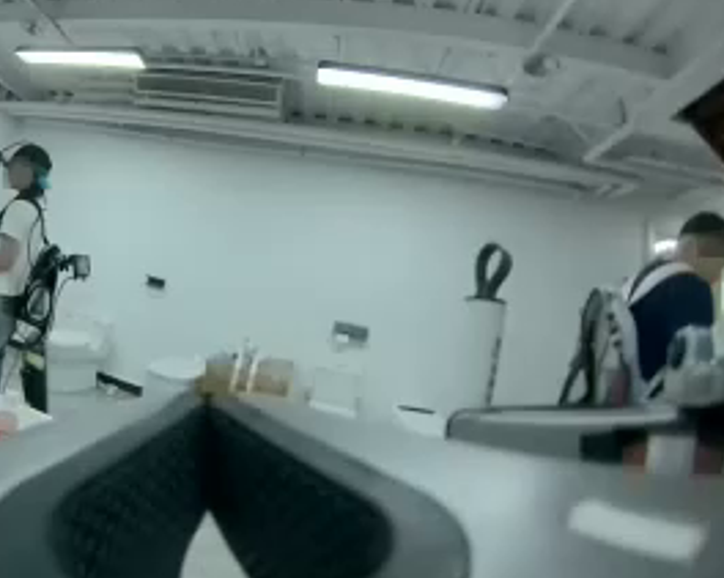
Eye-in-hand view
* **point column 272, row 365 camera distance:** 2.97 metres
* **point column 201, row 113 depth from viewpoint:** 2.92 metres
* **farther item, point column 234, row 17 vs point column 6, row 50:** point column 6, row 50
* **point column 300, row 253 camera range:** 3.39 metres
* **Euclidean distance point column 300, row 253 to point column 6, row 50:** 3.17 metres
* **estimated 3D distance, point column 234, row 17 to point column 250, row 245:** 1.88 metres
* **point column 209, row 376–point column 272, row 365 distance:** 0.55 metres
